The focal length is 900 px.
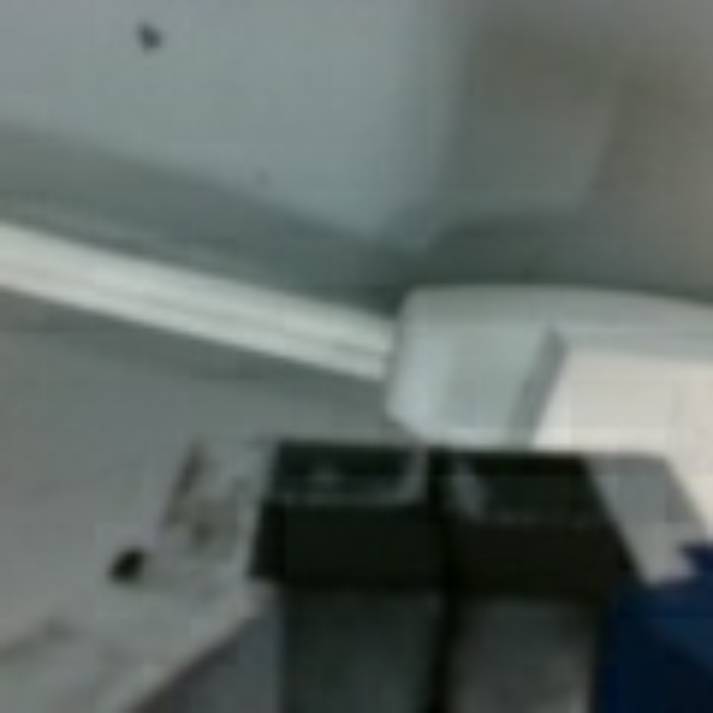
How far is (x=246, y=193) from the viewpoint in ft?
0.31

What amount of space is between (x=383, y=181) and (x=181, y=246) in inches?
0.91

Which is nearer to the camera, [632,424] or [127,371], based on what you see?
[632,424]

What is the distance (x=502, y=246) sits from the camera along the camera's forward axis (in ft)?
0.32

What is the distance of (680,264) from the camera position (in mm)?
98

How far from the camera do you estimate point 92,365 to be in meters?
0.11

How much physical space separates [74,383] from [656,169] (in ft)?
0.23

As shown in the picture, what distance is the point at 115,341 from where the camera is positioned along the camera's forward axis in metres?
0.10

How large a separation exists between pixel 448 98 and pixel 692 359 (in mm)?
37

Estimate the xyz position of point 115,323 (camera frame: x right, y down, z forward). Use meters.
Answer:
(-0.031, -0.007, 0.104)

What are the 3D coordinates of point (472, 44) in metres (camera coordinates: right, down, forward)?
(0.009, -0.033, 0.089)

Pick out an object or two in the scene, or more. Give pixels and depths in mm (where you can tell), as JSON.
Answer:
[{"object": "white cable", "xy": [193, 305]}, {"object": "white plug block", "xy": [478, 377], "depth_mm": 89}]

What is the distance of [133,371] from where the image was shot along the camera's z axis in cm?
10.6

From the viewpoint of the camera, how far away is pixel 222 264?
0.323 feet

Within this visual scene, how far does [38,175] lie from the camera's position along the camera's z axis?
0.313ft

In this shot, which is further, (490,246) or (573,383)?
(490,246)
